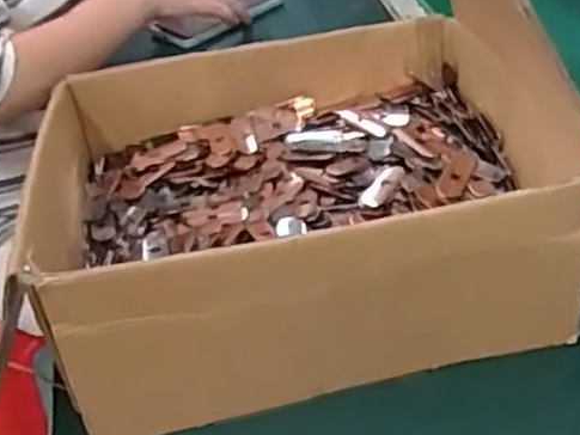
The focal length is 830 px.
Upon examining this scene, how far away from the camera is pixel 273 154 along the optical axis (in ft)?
2.27

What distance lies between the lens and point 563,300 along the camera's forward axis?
54.0 cm

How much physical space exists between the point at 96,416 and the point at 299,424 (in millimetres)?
130

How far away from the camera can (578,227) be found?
510mm

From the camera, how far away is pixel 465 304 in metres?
0.53

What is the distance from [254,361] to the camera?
53.4 centimetres

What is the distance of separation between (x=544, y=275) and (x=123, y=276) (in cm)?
26.1

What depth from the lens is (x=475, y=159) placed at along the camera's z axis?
644 mm

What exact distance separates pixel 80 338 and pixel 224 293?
9.0cm

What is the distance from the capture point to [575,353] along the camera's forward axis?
22.17 inches

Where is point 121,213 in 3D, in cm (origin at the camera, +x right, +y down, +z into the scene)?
(-13.4, -0.4, 67.1)

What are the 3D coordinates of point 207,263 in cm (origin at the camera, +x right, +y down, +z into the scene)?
(-4.7, 2.6, 48.8)

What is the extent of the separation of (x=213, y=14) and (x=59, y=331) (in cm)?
54.8

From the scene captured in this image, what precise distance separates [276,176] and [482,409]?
252 mm

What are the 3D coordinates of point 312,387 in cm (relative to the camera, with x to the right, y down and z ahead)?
(1.6, 11.2, 55.4)

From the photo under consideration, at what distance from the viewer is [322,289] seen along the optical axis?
511 mm

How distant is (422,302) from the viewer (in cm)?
52.9

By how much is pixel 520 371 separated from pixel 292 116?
0.976 ft
